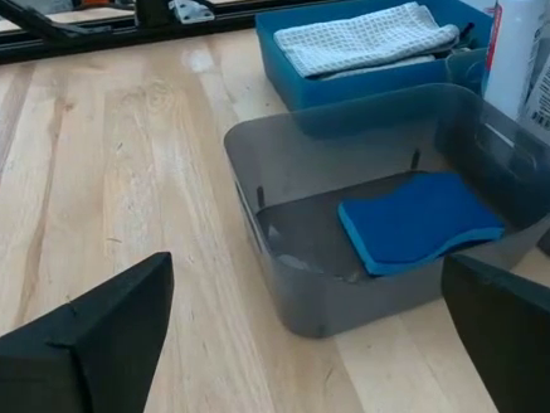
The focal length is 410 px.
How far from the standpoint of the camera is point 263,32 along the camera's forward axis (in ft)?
1.49

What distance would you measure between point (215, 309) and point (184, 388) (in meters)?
0.05

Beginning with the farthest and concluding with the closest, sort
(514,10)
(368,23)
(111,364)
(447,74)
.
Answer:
(368,23), (447,74), (514,10), (111,364)

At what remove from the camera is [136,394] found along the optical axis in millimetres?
85

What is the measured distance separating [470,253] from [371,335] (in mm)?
78

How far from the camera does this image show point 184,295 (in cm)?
28.2

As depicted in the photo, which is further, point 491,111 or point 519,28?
point 491,111

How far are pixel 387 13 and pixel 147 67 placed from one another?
0.31m

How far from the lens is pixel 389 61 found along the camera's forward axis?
16.26 inches

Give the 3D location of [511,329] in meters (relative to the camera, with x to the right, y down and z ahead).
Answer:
(0.047, 0.024, 0.080)

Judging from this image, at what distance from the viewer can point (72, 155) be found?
0.40 m

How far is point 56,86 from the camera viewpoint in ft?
1.67

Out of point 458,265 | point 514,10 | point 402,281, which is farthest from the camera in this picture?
point 514,10

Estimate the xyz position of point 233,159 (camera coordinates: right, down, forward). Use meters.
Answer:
(-0.029, -0.033, 0.281)

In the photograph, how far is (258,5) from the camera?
65.2 centimetres

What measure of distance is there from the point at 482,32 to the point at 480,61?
0.11 m

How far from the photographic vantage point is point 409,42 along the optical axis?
0.42m

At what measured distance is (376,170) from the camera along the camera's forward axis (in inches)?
13.86

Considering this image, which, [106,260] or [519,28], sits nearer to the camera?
[519,28]

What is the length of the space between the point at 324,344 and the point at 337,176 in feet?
0.47

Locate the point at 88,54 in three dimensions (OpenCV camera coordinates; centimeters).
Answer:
(-26.6, -21.6, 57.4)

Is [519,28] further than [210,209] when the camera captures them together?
No

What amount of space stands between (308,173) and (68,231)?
0.658 ft
